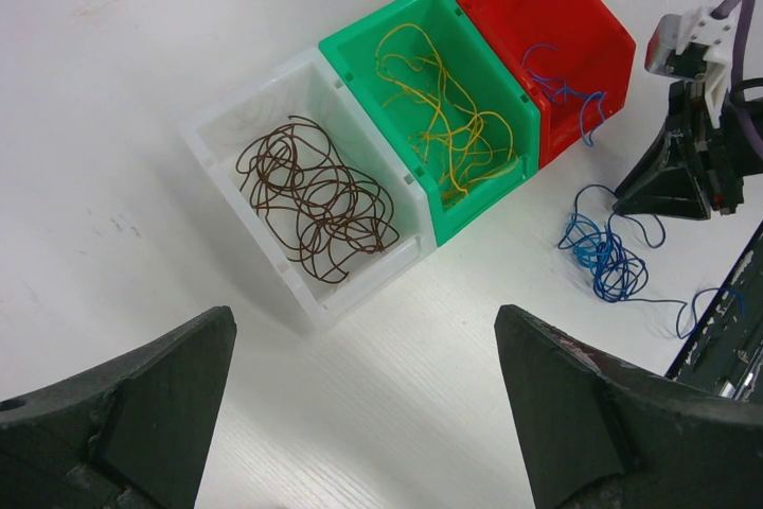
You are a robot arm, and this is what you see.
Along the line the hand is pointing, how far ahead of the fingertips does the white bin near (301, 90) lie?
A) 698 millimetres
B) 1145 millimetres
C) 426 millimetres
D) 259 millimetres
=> D) 259 millimetres
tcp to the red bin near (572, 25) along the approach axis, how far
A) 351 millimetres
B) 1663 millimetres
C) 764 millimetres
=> A) 351 millimetres
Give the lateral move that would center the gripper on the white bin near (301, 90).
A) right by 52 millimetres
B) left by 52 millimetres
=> B) left by 52 millimetres
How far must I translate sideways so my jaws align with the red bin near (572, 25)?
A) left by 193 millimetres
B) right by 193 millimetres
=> B) right by 193 millimetres
